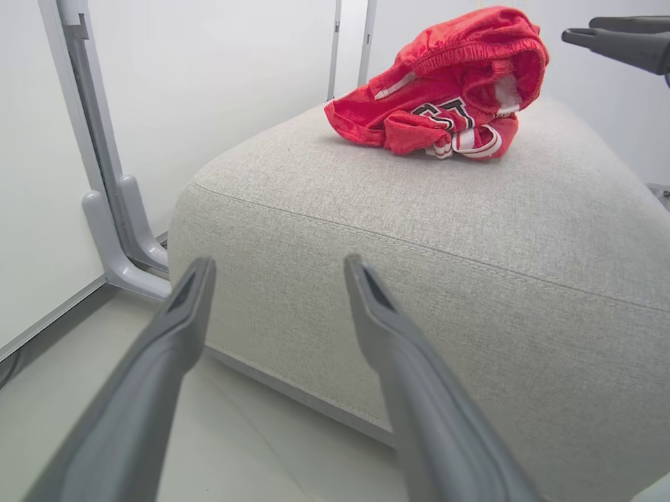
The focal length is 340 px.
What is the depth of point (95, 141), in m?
0.573
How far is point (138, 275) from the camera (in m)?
0.654
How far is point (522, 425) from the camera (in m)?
0.281
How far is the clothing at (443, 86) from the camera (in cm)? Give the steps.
True span ~ 14.9 cm
Opposite edges: (410, 43), (496, 156)
Apparent span = sqrt((496 - 410)**2 + (156 - 43)**2) = 142 px
Depth = focal length * true span / apparent span = 340 * 14.9 / 142 = 35.7 cm
